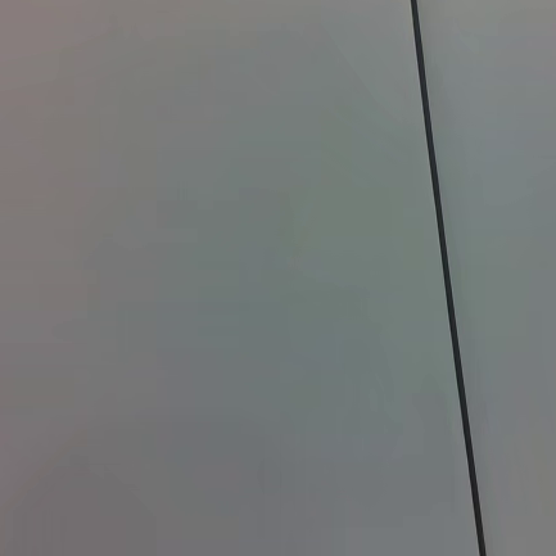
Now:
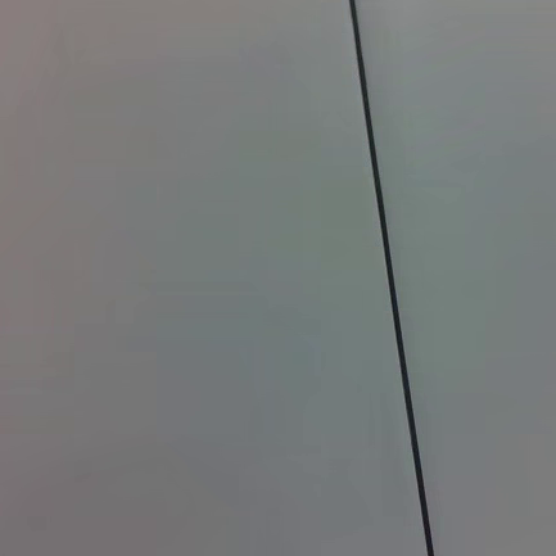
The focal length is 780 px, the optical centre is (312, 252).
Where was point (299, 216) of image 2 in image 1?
[356, 203]
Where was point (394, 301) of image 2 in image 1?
[449, 289]
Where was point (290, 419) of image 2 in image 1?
[344, 402]
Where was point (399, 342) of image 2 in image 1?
[453, 329]
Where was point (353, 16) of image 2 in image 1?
[413, 6]
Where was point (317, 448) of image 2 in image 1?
[370, 432]
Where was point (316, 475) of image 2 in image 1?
[369, 458]
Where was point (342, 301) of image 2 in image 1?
[397, 287]
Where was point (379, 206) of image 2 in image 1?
[435, 195]
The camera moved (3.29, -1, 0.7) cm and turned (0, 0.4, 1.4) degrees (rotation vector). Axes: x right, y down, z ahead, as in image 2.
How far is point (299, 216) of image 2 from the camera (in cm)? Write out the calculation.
Same point in image 1: (356, 203)
Lens distortion: small
Without the rotation = (356, 203) rotated by (0, -0.4, -1.4) degrees = (349, 202)
Parallax in x = 349 - 299 = 50 px
Pixels from centre = 349 - 312 = 37 px
Depth = (focal length × move right - pixels from centre × move ahead) / parallax = (780 × 3.29 - 37 × 0.7) / 50 = (2566.2 - 25.9) / 50 = 2540.3 / 50 = 50.8 cm
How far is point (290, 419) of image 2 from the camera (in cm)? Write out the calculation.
Same point in image 1: (344, 402)
Lens distortion: small
Without the rotation = (344, 402) rotated by (0, -0.4, -1.4) degrees = (342, 401)
Parallax in x = 342 - 290 = 52 px
Pixels from centre = 342 - 312 = 30 px
Depth = (focal length × move right - pixels from centre × move ahead) / parallax = (780 × 3.29 - 30 × 0.7) / 52 = (2566.2 - 21) / 52 = 2545.2 / 52 = 48.9 cm
